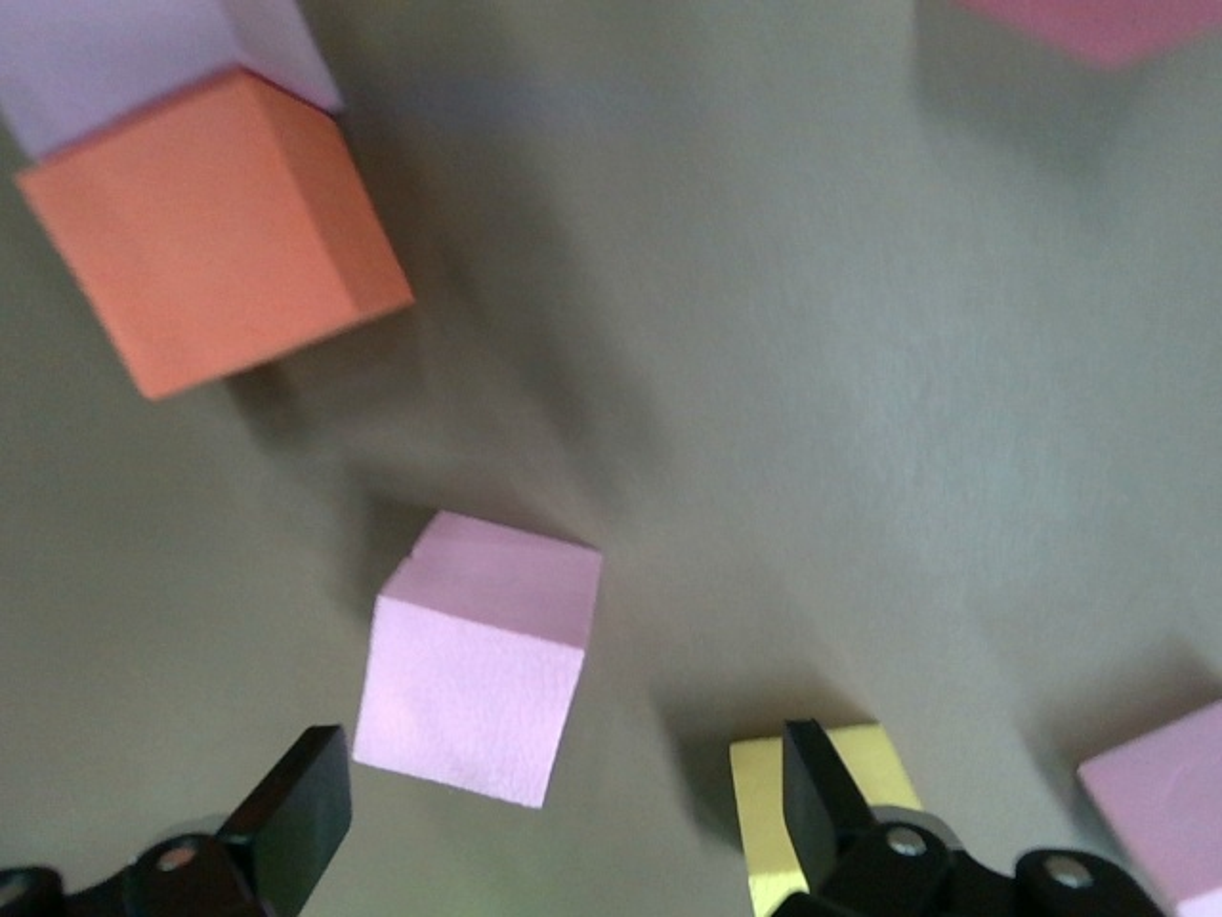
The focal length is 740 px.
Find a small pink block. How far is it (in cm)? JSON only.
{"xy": [485, 616], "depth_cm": 20.7}
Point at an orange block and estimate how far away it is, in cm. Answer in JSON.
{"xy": [214, 224], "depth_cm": 17.7}
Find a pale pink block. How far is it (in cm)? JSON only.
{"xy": [83, 62], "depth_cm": 16.7}
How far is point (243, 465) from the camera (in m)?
0.26
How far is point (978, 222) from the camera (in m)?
0.22
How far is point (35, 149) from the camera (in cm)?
17.4
